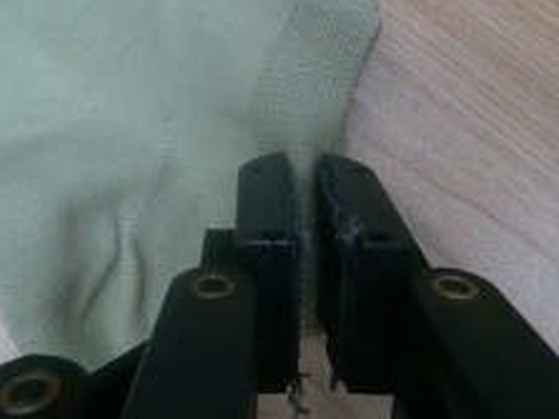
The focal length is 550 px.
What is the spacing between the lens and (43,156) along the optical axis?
0.323ft

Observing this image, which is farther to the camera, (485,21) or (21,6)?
(485,21)

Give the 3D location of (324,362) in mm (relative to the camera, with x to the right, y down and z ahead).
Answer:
(8, 28, 104)

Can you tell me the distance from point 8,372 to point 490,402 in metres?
0.050

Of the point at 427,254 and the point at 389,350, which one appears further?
the point at 427,254

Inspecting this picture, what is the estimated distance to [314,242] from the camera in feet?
0.309

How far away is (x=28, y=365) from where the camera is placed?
6.1 cm

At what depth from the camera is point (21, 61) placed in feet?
0.350

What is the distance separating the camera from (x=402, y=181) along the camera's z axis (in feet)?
0.405

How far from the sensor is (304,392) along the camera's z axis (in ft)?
0.367

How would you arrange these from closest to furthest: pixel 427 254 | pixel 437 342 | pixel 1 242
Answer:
1. pixel 437 342
2. pixel 1 242
3. pixel 427 254

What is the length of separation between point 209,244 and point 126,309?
0.023 metres

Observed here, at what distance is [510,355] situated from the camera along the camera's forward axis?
0.200 ft

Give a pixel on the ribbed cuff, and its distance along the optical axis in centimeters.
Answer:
(319, 66), 10.1 centimeters

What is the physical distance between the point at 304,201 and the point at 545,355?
0.154 feet

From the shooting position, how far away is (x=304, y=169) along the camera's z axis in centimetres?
9.9

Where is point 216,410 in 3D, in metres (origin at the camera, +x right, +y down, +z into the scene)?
(-0.006, 0.019, 0.053)
